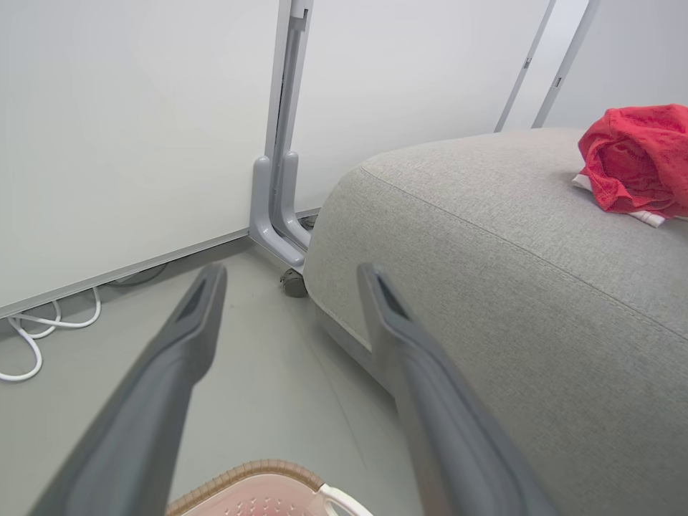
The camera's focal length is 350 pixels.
Can you tell how far the grey seat seen at column 525, row 301 is from the camera? (in inches) Tell me briefly.
=> The grey seat seen at column 525, row 301 sits about 13.7 inches away.
Which of the grey panel post seen at column 278, row 187 or the point at column 554, row 254 is the shorter distance from the camera? Tell me briefly.
=> Closer: the point at column 554, row 254
Give the 3D distance separating the grey seat seen at column 525, row 301 and the point at column 81, row 413. (in inches) Tell me briefly.
=> My estimate is 22.3 inches.
Does the point at column 502, row 124 sit beyond the 100 inches mark from the camera? True or false?
=> false
What's the distance from my viewpoint to the point at column 195, row 141? (in inches) Tell me briefly.
=> 22.1 inches, roughly.
Quick check: how far is the point at column 271, row 202 from the grey panel post seen at column 278, row 187? (in inches) Tell me briefly.
=> I get 1.7 inches.
Is the gap between the camera and the point at column 271, row 202 smaller than 60 inches? True or false?
=> true
Is the point at column 197, row 476 at less than 30 inches from the camera? True or false?
=> true
